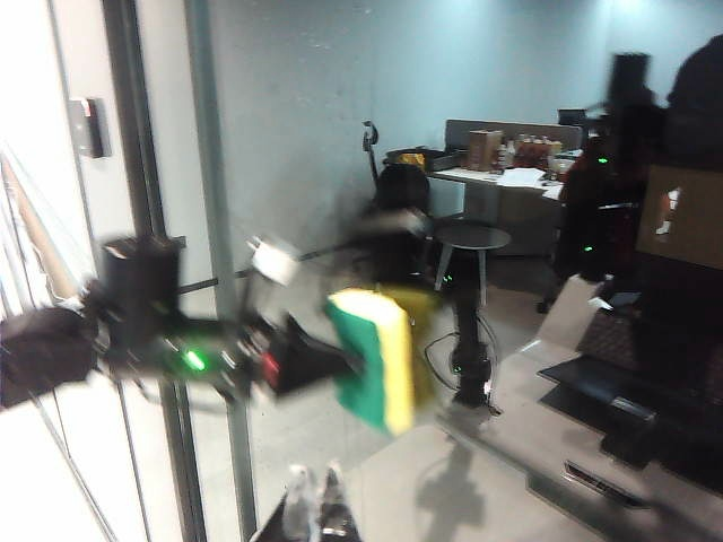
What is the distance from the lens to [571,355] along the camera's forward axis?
1.301 meters

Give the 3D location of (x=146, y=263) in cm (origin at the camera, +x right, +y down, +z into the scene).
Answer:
(-16.2, -0.4, 37.8)

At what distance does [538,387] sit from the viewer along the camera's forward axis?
3.885 ft

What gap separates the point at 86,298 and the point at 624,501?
89.3cm

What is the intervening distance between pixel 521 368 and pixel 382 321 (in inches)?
37.36

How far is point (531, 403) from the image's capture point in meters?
1.131

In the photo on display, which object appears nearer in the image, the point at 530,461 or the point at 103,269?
the point at 103,269

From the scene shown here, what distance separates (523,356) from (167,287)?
1086 mm

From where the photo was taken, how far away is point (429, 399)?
0.443 metres

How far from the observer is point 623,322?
128.2cm

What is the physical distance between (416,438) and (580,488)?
0.319 meters

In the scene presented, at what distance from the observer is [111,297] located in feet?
1.264

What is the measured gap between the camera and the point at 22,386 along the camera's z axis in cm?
36.8

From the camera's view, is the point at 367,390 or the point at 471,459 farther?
the point at 471,459

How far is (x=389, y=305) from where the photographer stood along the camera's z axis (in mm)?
427

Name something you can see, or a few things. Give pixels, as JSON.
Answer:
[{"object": "glass", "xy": [294, 136]}]

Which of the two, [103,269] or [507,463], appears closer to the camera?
[103,269]

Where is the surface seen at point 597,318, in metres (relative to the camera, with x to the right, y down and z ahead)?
(0.588, 0.127, 1.325)
